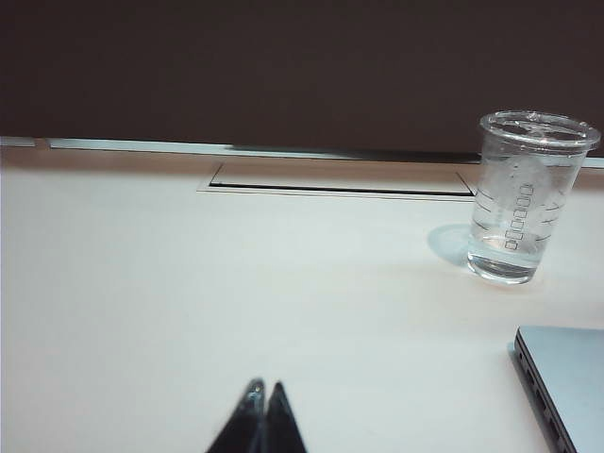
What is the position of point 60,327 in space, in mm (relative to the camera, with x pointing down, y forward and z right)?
(82, 351, -203)

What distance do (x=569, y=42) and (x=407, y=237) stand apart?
0.38m

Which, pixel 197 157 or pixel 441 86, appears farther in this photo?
pixel 197 157

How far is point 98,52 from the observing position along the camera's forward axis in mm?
638

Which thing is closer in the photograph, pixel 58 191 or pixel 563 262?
pixel 563 262

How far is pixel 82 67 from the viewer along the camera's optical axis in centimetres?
65.1

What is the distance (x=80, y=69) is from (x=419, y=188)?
1.774 feet

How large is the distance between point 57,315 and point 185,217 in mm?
196

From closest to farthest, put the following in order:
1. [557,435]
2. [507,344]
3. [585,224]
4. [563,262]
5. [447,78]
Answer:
[557,435] → [507,344] → [563,262] → [585,224] → [447,78]

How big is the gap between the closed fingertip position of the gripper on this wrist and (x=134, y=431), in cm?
22.1

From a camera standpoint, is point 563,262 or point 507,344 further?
point 563,262

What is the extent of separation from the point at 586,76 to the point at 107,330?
0.70 m

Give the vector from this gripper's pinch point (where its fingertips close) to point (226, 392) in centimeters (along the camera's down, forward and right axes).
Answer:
(7.6, 20.3, -4.8)

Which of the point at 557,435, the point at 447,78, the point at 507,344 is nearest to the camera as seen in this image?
the point at 557,435

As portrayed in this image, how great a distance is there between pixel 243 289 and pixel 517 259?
261mm

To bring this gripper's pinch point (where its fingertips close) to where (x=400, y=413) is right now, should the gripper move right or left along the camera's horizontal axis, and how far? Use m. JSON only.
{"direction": "right", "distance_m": 0.069}

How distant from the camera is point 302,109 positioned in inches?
26.39

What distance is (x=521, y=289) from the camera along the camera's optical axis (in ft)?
1.35

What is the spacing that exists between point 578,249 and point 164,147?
0.61m

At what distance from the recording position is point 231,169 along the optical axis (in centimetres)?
67.7

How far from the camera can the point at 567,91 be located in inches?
25.06

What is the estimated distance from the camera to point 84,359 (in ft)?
1.06

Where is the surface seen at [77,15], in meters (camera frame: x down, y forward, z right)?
(-0.302, 0.611, -0.330)

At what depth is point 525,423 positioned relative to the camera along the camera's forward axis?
0.924ft

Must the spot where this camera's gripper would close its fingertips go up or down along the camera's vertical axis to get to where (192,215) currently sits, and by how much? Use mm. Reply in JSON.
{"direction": "up", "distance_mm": 53}

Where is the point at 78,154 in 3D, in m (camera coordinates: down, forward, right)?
(-0.123, 0.722, -0.387)

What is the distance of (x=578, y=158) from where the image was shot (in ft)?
1.14
